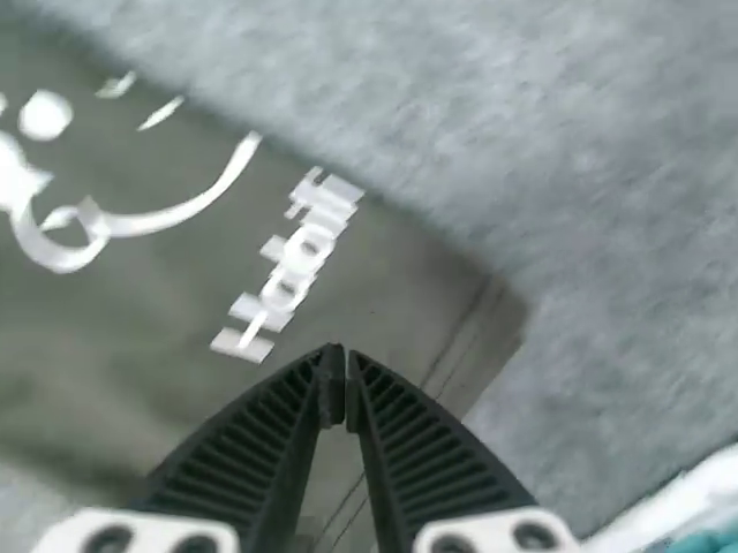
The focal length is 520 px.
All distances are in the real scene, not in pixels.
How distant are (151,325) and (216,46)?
9.4 cm

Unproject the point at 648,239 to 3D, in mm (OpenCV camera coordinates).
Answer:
(93, -13, 182)

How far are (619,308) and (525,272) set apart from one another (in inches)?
1.49

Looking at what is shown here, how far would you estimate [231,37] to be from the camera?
15.8 centimetres

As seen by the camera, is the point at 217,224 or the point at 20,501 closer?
the point at 217,224

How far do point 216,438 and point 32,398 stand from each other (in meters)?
0.132

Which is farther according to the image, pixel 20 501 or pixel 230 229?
pixel 20 501

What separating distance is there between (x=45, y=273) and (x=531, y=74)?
0.562ft

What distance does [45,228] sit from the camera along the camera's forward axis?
0.169 meters

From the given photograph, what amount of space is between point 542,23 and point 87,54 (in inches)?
5.48

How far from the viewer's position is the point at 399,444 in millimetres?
100

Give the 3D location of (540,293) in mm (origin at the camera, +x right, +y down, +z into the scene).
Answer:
(57, 6, 185)

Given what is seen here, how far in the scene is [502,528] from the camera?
75mm

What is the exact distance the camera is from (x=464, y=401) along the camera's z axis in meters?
0.195

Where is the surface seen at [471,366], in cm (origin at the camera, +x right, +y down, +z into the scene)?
(3.3, 3.3, 19.2)

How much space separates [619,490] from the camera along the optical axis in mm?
210

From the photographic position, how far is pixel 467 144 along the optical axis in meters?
0.170

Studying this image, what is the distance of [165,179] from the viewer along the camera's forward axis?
0.167 m

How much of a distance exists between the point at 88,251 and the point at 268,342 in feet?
0.216

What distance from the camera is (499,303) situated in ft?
0.608
